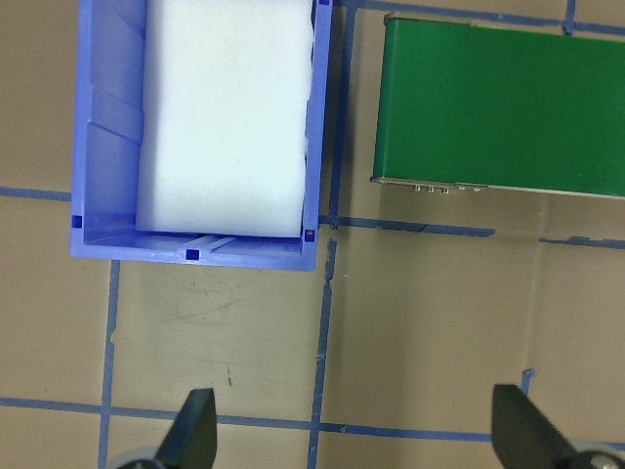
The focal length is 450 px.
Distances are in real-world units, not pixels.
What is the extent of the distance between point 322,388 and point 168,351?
18.0cm

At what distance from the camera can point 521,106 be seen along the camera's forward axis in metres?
0.43

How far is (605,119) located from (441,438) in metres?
0.38

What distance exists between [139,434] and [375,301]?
31.0 cm

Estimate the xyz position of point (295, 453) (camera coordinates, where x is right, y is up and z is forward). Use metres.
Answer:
(-0.024, -0.252, 0.519)

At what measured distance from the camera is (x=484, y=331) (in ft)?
1.69

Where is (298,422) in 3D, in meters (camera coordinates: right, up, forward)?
(-0.021, -0.215, 0.517)

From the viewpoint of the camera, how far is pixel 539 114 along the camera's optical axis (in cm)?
43.2

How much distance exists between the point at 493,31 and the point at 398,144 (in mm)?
138

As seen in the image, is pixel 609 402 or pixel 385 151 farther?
pixel 609 402

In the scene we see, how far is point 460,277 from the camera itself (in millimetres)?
510

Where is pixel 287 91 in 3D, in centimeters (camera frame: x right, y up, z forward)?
(-3.0, 14.9, 47.0)

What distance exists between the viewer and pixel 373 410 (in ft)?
1.70

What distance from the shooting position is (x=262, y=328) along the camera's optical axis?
510mm

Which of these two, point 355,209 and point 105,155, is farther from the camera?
point 355,209

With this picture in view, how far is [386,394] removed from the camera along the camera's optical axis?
1.694 ft

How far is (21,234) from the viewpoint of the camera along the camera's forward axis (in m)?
0.50

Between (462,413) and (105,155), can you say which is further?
(462,413)

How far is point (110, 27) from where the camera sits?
0.39m

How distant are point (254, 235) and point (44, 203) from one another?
0.24m

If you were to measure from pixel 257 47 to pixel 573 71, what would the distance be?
31.2 centimetres
